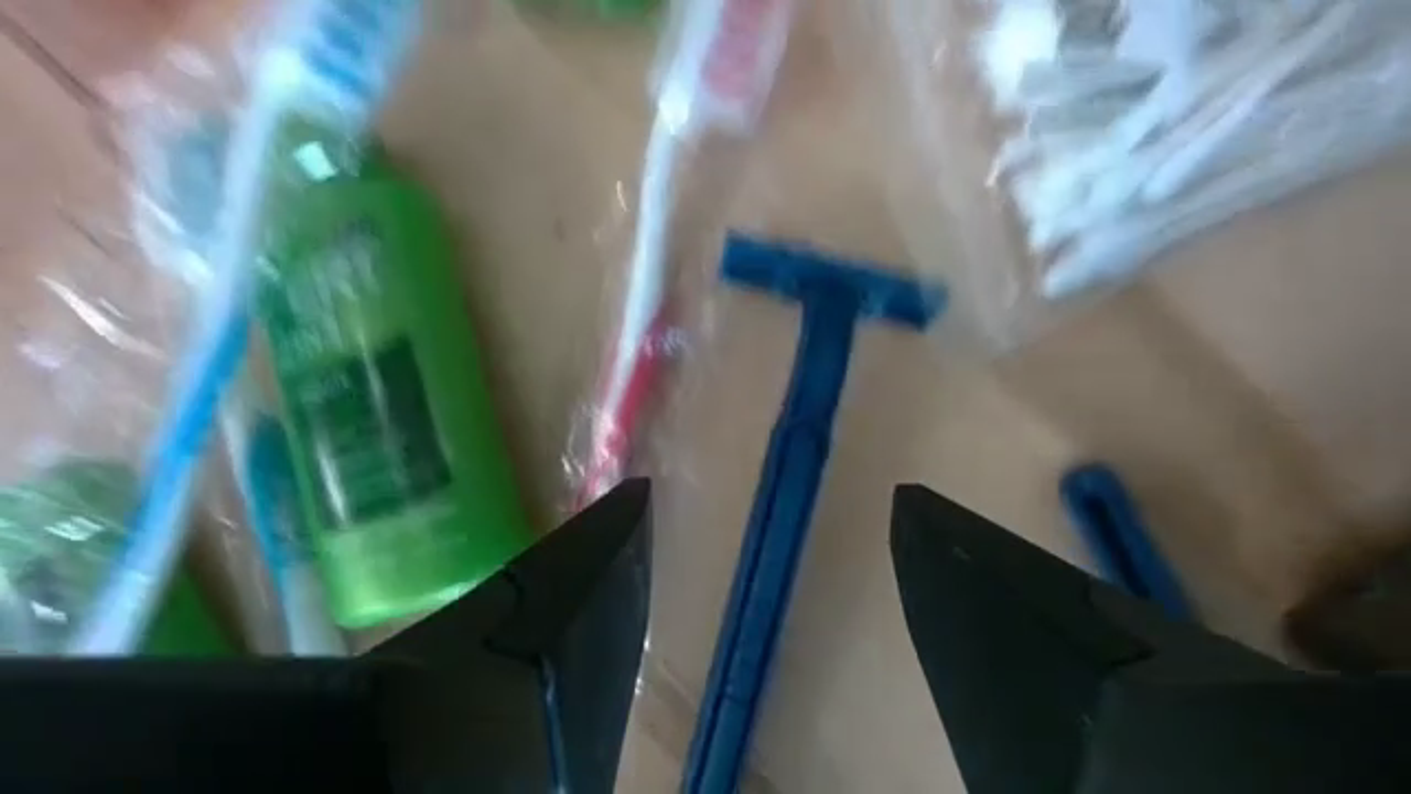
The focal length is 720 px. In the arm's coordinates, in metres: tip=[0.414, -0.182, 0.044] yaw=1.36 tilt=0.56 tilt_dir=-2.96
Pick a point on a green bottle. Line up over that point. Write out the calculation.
Green bottle: at (371, 420)
Spot straight below the gripper: (793, 527)
Gap right in the image ≈ -0.070 m
Gap up in the image ≈ 0.019 m
Image right, in the arm's axes = (cos(yaw), sin(yaw)) = (cos(1.36), sin(1.36)) = (0.209, 0.978)
Image up, in the arm's axes = (-sin(yaw), cos(yaw)) = (-0.978, 0.209)
Move = gap right × image right + gap up × image up = -0.070 × (0.209, 0.978) + 0.019 × (-0.978, 0.209) = (-0.033, -0.064) m
Target = tip + move = (0.414, -0.182) + (-0.033, -0.064) = (0.381, -0.246) m
Length of the move = √((-0.033)² + (-0.064)²) = 0.072 m
Lined up before the move (within 0.02 m)? 0.072 ≥ 0.02, so no
